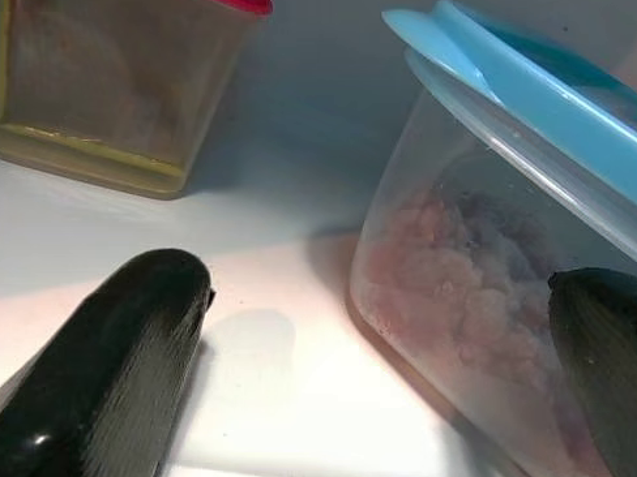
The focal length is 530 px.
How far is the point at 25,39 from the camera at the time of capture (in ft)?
0.400

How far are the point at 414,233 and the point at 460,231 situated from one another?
0.012 metres

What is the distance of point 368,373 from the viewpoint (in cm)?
13.6

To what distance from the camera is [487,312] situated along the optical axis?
0.405 feet

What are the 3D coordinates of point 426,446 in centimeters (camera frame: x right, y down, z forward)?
(2.5, 4.9, 12.4)

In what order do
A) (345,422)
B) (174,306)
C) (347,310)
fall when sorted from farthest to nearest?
1. (347,310)
2. (345,422)
3. (174,306)

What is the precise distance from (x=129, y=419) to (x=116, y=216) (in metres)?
0.081

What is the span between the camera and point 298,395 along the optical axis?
0.391 ft

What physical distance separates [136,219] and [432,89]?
8.5 cm

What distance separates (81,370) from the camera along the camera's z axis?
0.206 ft

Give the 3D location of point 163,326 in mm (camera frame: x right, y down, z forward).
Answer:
(-23, 13, 78)

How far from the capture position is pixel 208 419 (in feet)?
0.340

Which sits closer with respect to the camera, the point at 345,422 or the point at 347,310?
the point at 345,422

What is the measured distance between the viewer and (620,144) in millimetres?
84

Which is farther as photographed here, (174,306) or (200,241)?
(200,241)

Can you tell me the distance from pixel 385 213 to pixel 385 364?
0.133ft

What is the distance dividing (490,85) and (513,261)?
4.1cm

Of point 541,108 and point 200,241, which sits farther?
point 200,241

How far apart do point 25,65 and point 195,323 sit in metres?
0.079

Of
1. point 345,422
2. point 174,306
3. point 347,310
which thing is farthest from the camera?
point 347,310

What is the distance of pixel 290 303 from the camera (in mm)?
143

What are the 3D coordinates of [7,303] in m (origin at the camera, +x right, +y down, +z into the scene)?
(-0.060, 0.013, 0.105)

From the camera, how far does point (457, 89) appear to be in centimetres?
10.2
